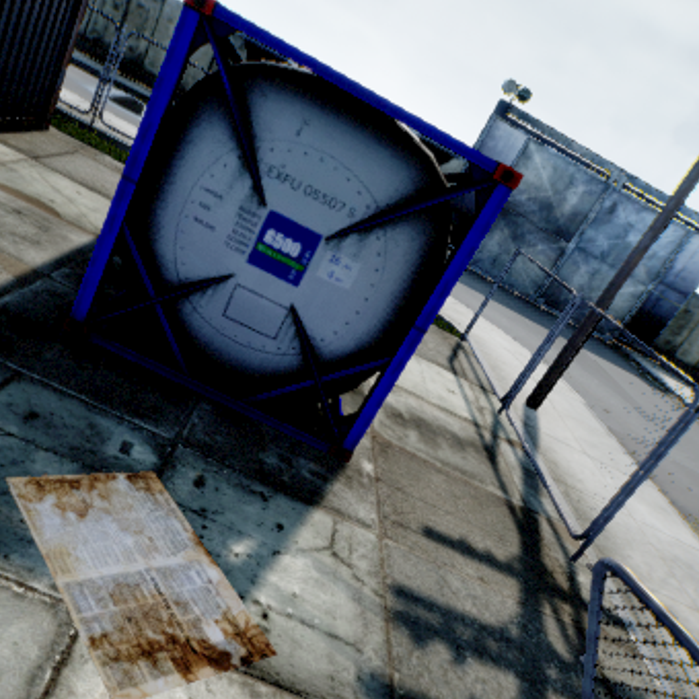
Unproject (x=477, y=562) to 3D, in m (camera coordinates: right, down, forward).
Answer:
(1.16, 1.96, 5.96)

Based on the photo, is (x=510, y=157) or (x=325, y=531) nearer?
(x=325, y=531)

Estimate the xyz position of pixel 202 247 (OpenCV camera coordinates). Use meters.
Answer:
(-1.29, -0.87, 5.75)

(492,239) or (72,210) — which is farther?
(492,239)

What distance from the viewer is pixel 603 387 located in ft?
62.9

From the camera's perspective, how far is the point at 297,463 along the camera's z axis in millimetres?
5891

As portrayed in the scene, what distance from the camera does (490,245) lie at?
2933cm

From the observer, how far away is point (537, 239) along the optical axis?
1153 inches

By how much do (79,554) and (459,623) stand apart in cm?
288

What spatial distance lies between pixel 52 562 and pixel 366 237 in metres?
3.59

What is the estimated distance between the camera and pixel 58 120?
543 inches

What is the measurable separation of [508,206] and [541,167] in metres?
1.95

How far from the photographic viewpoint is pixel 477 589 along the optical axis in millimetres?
5540

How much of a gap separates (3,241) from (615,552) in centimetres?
782

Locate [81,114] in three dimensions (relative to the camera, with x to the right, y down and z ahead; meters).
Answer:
(-6.10, -5.29, 15.01)

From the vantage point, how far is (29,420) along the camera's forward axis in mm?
4507

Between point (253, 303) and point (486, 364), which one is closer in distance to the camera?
point (253, 303)

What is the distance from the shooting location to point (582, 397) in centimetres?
1634

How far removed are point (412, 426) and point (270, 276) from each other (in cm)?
323

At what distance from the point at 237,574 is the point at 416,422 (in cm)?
453

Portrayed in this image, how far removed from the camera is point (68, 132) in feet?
43.1

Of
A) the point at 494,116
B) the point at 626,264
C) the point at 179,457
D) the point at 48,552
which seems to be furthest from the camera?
the point at 494,116

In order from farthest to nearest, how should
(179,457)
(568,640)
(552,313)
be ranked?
(552,313) → (568,640) → (179,457)
